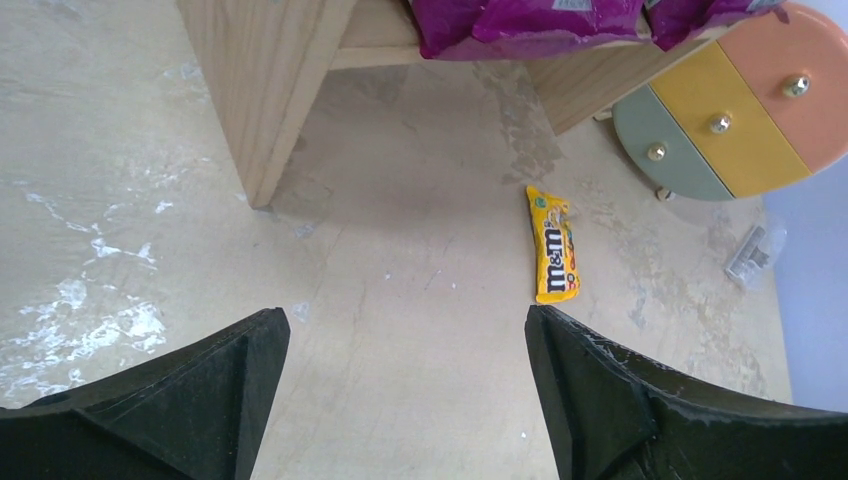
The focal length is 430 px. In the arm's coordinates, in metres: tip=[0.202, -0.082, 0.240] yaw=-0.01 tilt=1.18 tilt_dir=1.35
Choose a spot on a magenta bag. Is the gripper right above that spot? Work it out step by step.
Magenta bag: pixel (472, 29)
Going straight down, the gripper lands at: (292, 349)
Gap right in the image ≈ 0.017 m
Gap up in the image ≈ 0.112 m
Image right, in the arm's axes = (cos(yaw), sin(yaw)) = (cos(-0.01), sin(-0.01)) = (1.000, -0.010)
Image up, in the arm's axes = (-sin(yaw), cos(yaw)) = (0.010, 1.000)
Move = gap right × image right + gap up × image up = 0.017 × (1.000, -0.010) + 0.112 × (0.010, 1.000) = (0.018, 0.112) m
New position = tip + move = (0.202, -0.082) + (0.018, 0.112) = (0.220, 0.030) m
Length of the move = √(0.018² + 0.112²) = 0.113 m
Lined up (within 0.02 m)? 0.113 ≥ 0.02, so no
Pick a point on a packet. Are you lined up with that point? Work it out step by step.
Packet: pixel (557, 279)
Going straight down, the gripper lands at: (292, 349)
Gap right in the image ≈ 0.274 m
Gap up in the image ≈ 0.082 m
Image right, in the arm's axes = (cos(yaw), sin(yaw)) = (cos(-0.01), sin(-0.01)) = (1.000, -0.010)
Image up, in the arm's axes = (-sin(yaw), cos(yaw)) = (0.010, 1.000)
Move = gap right × image right + gap up × image up = 0.274 × (1.000, -0.010) + 0.082 × (0.010, 1.000) = (0.275, 0.079) m
New position = tip + move = (0.202, -0.082) + (0.275, 0.079) = (0.477, -0.003) m
Length of the move = √(0.275² + 0.079²) = 0.286 m
Lined up (within 0.02 m)? 0.286 ≥ 0.02, so no
